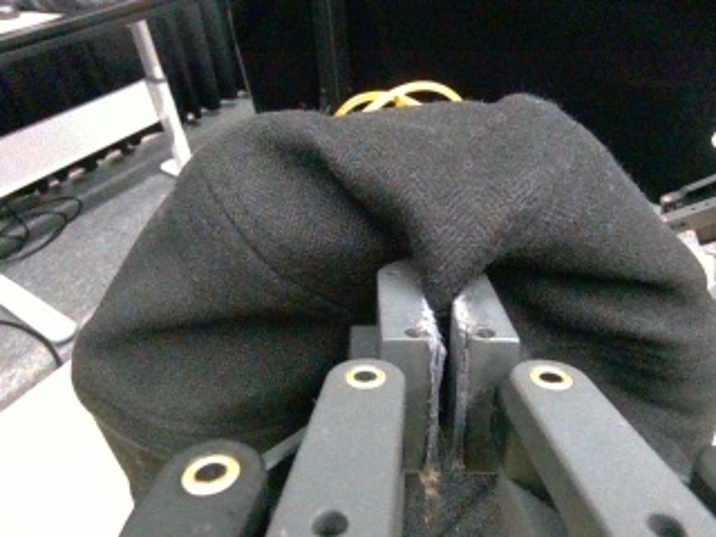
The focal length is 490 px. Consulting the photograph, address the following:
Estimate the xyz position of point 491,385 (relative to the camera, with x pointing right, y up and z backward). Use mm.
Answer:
(22, -19, -79)

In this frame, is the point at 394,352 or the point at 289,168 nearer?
the point at 394,352

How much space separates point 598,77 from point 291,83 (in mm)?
976

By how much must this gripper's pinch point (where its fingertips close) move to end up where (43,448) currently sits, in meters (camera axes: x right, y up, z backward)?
(-0.275, -0.141, -0.301)

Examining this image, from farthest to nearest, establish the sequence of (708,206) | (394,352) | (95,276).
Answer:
1. (95,276)
2. (708,206)
3. (394,352)

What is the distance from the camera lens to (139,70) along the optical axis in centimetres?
202.0

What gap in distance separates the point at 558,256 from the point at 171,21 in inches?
94.71

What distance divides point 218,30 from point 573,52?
1.679 meters

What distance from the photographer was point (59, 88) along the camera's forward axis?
1801mm

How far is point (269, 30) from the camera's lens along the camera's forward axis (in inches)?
60.01

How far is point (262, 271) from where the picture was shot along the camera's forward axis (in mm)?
98

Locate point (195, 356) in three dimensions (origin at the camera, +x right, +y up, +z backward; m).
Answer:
(-0.038, -0.021, -0.117)

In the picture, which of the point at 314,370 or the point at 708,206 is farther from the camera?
the point at 708,206

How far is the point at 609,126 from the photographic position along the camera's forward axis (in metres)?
1.354

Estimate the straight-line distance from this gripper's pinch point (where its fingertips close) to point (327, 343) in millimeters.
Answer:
27

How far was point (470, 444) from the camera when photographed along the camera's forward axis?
0.274 feet

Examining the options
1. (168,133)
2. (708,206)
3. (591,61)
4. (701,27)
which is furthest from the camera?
(168,133)

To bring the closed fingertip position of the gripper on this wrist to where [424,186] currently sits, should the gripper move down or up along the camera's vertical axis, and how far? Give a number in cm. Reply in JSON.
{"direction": "up", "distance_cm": 2.3}

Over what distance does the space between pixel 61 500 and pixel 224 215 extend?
0.392 meters

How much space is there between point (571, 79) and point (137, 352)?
149.4 cm

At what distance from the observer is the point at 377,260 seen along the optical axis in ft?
0.340

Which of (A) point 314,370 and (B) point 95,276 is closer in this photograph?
(A) point 314,370

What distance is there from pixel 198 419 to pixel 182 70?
95.62 inches

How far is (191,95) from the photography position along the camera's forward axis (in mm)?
2320

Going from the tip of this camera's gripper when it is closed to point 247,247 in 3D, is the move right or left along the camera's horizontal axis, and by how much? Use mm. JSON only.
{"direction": "left", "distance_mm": 38}

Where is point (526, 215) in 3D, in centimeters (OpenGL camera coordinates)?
(3.2, 1.0, -9.0)

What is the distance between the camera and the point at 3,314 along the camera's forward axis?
1470 millimetres
